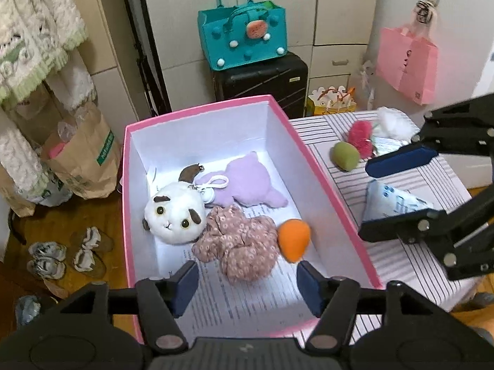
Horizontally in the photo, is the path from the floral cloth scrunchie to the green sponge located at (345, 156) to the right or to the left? right
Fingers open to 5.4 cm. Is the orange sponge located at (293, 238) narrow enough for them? yep
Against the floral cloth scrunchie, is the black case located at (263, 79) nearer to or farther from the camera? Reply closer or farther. farther
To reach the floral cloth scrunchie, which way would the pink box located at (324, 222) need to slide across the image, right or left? left
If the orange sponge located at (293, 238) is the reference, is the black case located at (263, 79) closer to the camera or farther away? farther
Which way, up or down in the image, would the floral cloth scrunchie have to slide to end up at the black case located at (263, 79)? up
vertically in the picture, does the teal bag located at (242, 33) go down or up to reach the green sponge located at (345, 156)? down
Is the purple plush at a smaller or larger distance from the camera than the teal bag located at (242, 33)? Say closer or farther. closer
